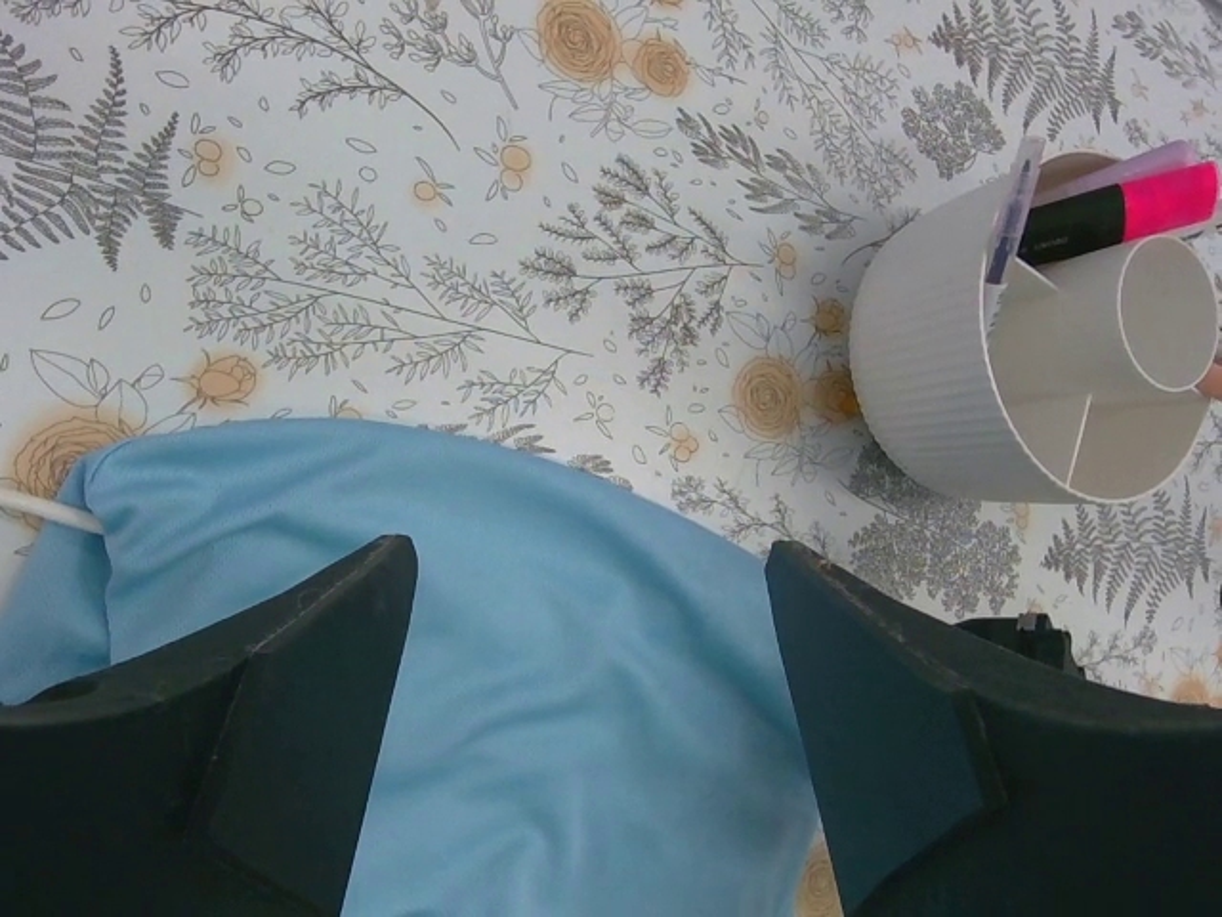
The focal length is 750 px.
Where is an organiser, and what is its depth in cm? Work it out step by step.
Pixel: (1072, 402)
Opposite edges: (857, 297), (1206, 415)
Size in the image = √((1206 − 857)² + (415 − 297)²) = 368 px
Physical size ≈ 16.5 cm
Distance from the camera = focal length × physical size ÷ size in the image = 750 × 16.5 ÷ 368 = 33.6 cm
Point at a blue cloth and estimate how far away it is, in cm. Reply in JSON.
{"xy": [592, 759], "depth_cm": 30.0}
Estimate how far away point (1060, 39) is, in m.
0.447
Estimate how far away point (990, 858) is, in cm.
6.8
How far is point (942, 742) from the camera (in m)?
0.077
